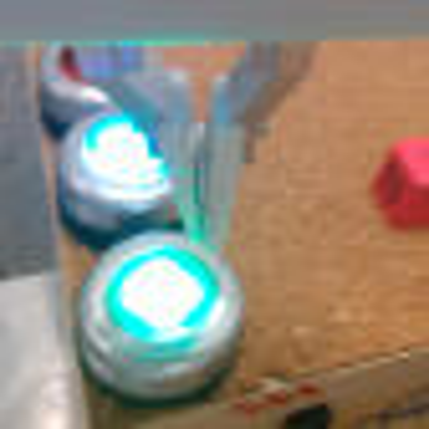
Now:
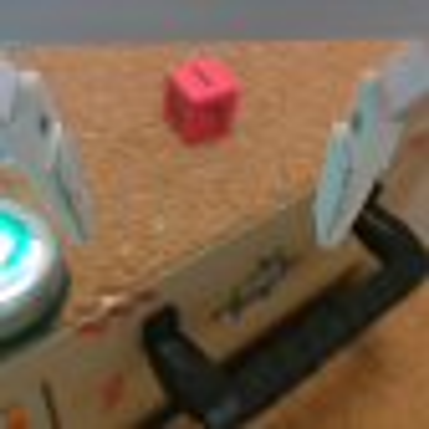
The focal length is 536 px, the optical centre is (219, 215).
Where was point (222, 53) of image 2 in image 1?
out of view
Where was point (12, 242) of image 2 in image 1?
[202, 294]
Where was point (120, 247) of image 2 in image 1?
[296, 327]
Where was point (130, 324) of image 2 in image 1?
[280, 411]
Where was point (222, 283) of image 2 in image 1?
[386, 393]
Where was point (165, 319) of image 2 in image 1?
[316, 417]
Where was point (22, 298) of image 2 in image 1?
[193, 361]
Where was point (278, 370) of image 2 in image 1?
out of view
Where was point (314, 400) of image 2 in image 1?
out of view
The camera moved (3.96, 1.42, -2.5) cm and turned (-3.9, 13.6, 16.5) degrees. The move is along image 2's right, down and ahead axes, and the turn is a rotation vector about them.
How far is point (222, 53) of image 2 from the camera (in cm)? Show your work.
Match in image 1: out of view, so can't triangulate
Depth by eye ≈ 39.7 cm
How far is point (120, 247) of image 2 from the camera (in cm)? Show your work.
Match in image 1: (296, 327)
Lens distortion: small
Corrected for the turn = (296, 327) rotated by (3.9, -13.6, -16.5) degrees = (193, 281)
Shift in x = 193 − 120 = 73 px
Pixels from centre = 193 − 219 = -26 px
Depth = (focal length × move right − pixels from centre × move ahead) ÷ shift = (536 × 3.96 − (-26) × (-2.5)) ÷ 73 = (2122.56 − 65) ÷ 73 = 2057.56 ÷ 73 = 28.2 cm
